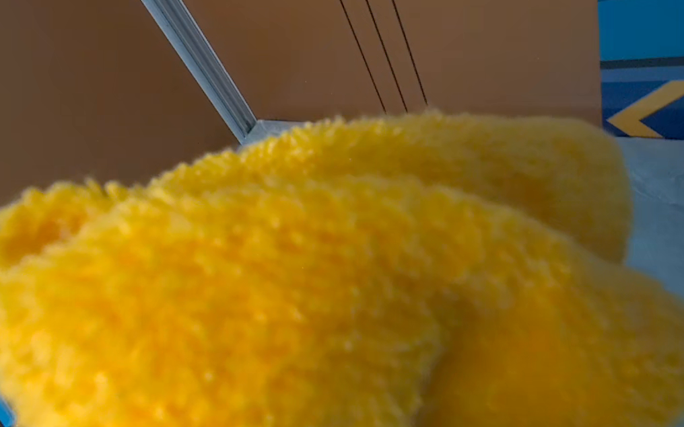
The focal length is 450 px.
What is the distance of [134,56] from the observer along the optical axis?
742 millimetres

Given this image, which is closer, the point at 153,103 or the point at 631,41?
the point at 631,41

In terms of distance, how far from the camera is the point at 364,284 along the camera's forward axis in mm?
55

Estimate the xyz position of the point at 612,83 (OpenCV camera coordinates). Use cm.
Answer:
(27.1, -12.5, 53.7)

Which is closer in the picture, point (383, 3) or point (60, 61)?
point (383, 3)

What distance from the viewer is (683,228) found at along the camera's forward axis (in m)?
0.472

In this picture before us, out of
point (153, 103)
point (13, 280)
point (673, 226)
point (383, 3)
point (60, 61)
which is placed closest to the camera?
point (13, 280)

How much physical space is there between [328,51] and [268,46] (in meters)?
0.120

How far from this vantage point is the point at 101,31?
2.270ft

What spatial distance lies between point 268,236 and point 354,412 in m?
0.021

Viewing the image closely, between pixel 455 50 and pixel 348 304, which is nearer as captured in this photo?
pixel 348 304

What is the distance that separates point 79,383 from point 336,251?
32 mm

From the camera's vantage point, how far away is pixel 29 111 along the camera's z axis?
62.1cm

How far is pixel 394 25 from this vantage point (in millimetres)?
611

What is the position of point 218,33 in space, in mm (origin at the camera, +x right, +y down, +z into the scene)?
(-225, -298, 789)

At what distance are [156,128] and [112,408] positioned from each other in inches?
32.73

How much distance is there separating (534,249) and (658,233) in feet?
1.595

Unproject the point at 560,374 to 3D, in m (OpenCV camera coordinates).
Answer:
(0.027, 0.019, 0.063)

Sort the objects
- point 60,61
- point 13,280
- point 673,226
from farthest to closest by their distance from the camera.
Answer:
point 60,61
point 673,226
point 13,280

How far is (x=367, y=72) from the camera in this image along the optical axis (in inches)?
27.14

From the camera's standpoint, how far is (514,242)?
6.2cm

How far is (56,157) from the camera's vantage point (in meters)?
0.660

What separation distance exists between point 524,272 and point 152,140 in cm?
83.0
